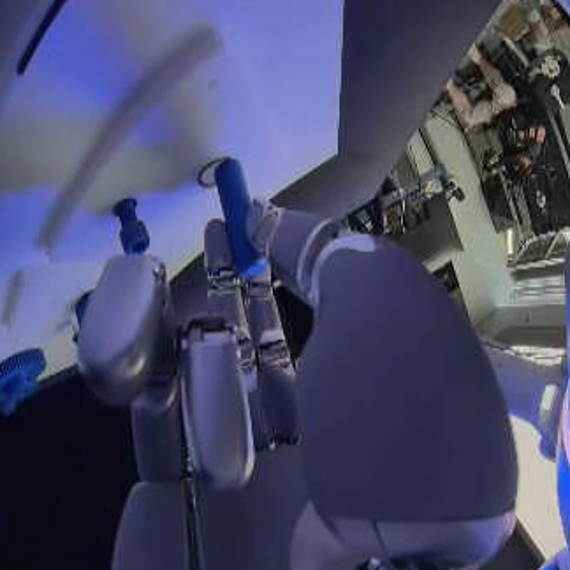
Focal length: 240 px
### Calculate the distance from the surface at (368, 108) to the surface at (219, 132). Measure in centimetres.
approximately 12.6 centimeters

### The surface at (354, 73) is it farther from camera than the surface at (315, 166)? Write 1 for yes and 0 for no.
0

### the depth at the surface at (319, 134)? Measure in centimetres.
approximately 16.5 centimeters

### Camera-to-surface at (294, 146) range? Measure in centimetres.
approximately 16.2 centimeters

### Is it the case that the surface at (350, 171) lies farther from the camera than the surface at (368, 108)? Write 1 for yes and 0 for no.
1

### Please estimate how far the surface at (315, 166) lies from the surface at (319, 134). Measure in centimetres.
approximately 5.2 centimeters

